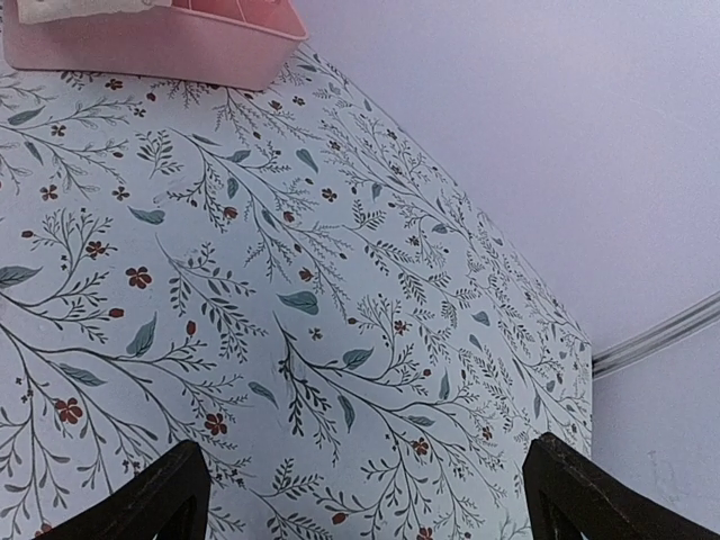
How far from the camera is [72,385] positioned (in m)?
0.163

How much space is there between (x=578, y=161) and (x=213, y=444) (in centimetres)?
52.7

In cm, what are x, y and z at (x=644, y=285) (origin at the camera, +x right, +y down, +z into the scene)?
(45.4, 2.9, 50.2)

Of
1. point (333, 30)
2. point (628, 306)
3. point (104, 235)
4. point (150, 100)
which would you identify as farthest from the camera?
point (628, 306)

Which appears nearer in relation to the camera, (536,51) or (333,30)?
(536,51)

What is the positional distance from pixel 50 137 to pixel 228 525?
0.296 metres

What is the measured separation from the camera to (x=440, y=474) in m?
0.279

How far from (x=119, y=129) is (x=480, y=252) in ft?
1.432

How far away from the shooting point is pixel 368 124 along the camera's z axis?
1.590 ft

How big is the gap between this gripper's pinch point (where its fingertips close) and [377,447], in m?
0.186

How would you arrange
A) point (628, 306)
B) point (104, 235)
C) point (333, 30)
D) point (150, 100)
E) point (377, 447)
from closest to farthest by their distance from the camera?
point (104, 235)
point (377, 447)
point (150, 100)
point (333, 30)
point (628, 306)

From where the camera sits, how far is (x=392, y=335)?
12.77 inches

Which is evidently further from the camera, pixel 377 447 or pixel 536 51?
pixel 536 51

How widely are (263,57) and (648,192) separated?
0.520 m

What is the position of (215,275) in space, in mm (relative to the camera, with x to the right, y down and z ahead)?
(-102, 6, 253)

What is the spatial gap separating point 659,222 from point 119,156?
25.69 inches

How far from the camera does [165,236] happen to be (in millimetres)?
243

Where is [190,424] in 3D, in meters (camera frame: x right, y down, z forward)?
(-0.100, 0.092, 0.195)

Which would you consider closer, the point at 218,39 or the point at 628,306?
the point at 218,39

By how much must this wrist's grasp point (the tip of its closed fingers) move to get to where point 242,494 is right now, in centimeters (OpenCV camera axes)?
(-7.2, 8.1, 9.7)

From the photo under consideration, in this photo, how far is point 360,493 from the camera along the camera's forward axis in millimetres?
233

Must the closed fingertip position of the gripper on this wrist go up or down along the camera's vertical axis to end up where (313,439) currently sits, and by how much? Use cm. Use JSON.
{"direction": "down", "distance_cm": 6.2}

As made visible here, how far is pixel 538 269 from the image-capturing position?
1.885 ft

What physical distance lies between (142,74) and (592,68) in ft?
1.679

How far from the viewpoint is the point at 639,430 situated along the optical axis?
0.446 metres

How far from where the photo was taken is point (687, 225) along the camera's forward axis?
420 millimetres

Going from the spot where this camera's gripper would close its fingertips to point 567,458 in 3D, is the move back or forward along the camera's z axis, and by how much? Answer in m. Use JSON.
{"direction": "back", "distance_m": 0.019}
